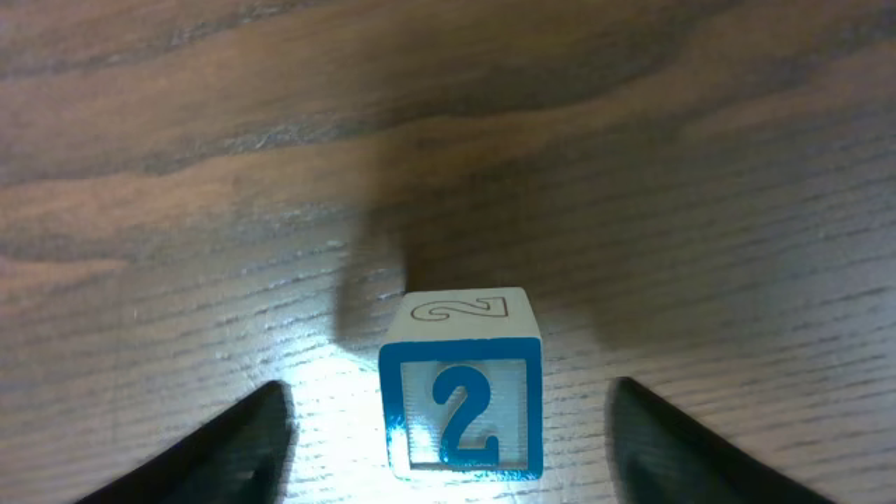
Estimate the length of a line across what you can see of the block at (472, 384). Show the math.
Actual span ≈ 2.9 cm
Endpoints: (381, 386), (541, 383)
Span in the image = √((541 - 381)² + (386 - 383)²) = 160 px
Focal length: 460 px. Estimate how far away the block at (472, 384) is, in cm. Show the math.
Distance = focal length · actual span / span in the image = 460 · 2.9 / 160 = 8.3 cm
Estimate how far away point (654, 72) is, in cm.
9.6
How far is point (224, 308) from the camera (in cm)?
11.5
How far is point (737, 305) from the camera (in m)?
0.105
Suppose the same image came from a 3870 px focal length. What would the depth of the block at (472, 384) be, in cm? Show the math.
Distance = focal length · actual span / span in the image = 3870 · 2.9 / 160 = 70.1 cm
